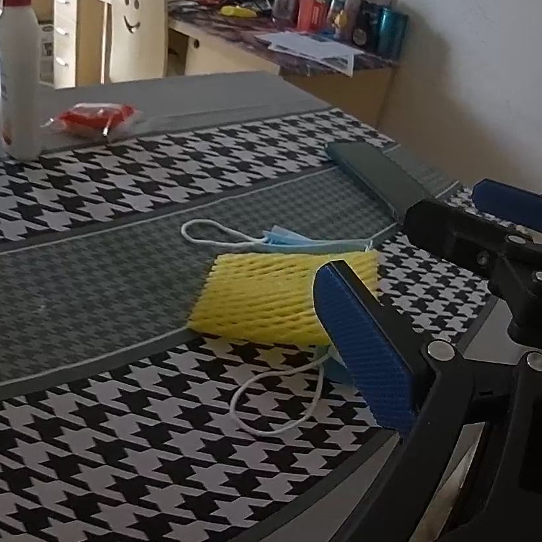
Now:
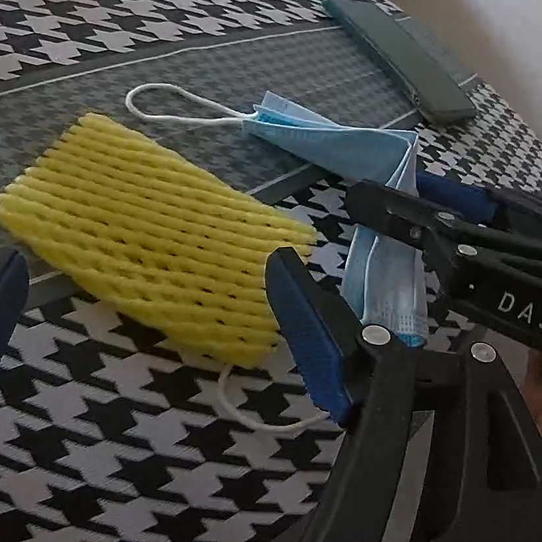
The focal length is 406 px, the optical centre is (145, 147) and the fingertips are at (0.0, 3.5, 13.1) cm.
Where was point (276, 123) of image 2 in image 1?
[278, 244]
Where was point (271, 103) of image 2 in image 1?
[277, 232]
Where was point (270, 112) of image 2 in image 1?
[276, 236]
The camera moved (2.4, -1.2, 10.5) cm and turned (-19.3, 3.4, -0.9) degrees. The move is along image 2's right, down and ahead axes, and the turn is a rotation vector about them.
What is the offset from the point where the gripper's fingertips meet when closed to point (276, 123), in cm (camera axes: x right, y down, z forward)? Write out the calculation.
Same point in image 1: (278, 244)
Lens distortion: too large to triangulate
Depth by eye ≈ 18.4 cm
Right of the camera ≈ 6.2 cm
Down from the camera ≈ -1.1 cm
Offset = (right, down, depth) − fingertips = (6.2, -1.1, 18.4) − (0.0, 3.5, 13.1) = (6.2, -4.6, 5.3) cm
Would the fingertips close on that exact spot? no
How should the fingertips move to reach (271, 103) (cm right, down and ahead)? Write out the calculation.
Same point in image 1: (277, 232)
Lens distortion: too large to triangulate
Depth by eye ≈ 19.4 cm
Right of the camera ≈ 6.3 cm
Down from the camera ≈ -2.2 cm
Offset = (right, down, depth) − fingertips = (6.3, -2.2, 19.4) − (0.0, 3.5, 13.1) = (6.3, -5.7, 6.3) cm
Would the fingertips close on that exact spot? no
